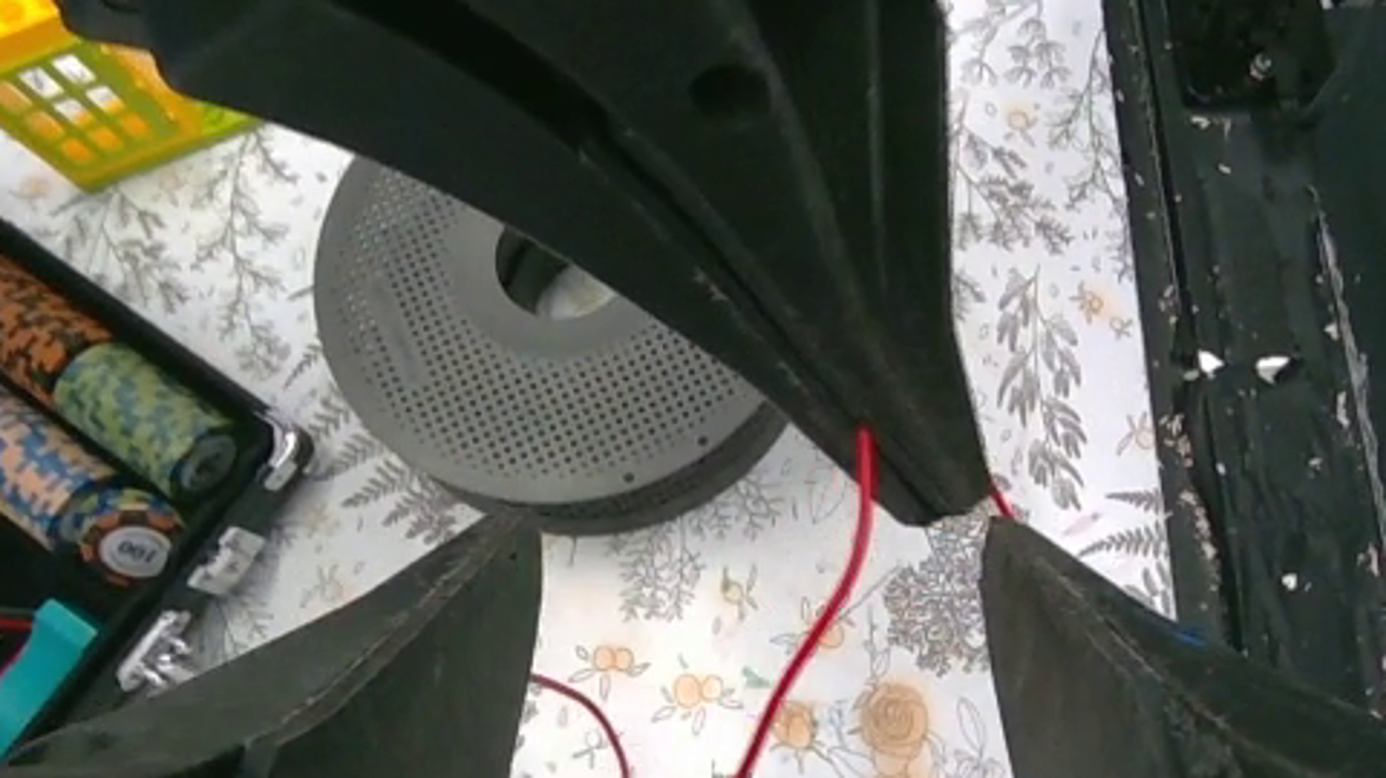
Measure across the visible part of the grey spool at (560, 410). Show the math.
Physical size ~ 18.1 cm
Edge pixels: (317, 259), (706, 501)
Size in the image = sqrt((706 - 317)**2 + (501 - 259)**2) = 458 px
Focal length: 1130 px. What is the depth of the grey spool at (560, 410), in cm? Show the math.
Depth = focal length * physical size / size in the image = 1130 * 18.1 / 458 = 44.7 cm
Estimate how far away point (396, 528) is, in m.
0.48
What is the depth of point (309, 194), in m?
0.53
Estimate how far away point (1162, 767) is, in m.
0.08
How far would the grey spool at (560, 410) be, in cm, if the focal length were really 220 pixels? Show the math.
Depth = focal length * physical size / size in the image = 220 * 18.1 / 458 = 8.7 cm
